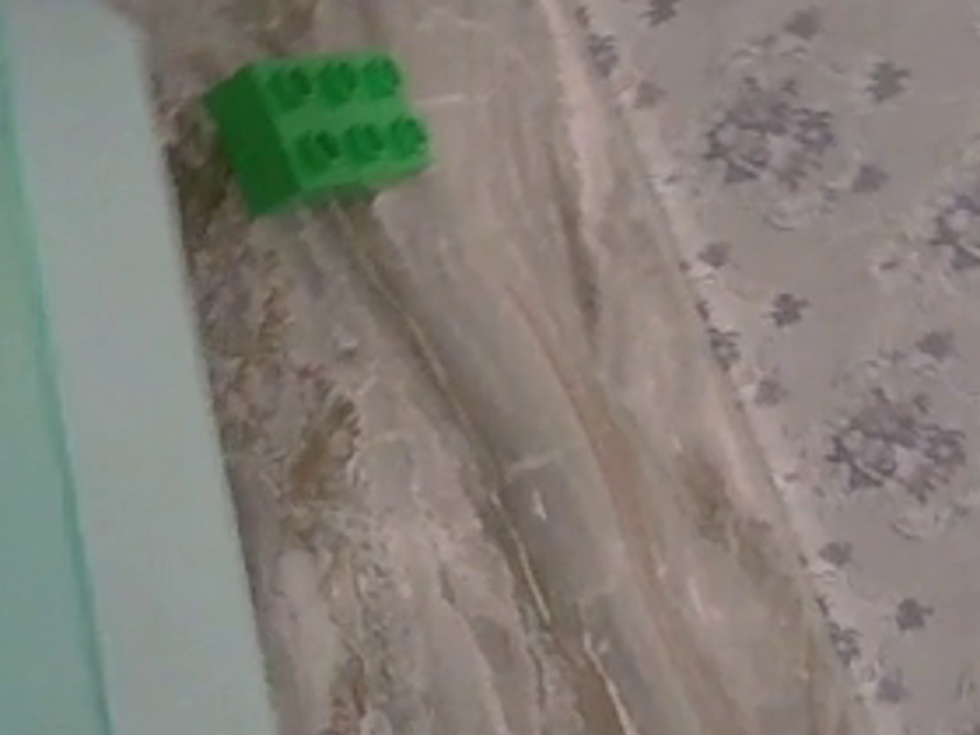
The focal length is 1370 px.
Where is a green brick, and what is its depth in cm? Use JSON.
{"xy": [313, 127], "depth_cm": 31.9}
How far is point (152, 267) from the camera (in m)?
0.156
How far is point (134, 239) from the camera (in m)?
0.155
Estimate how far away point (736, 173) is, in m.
0.477
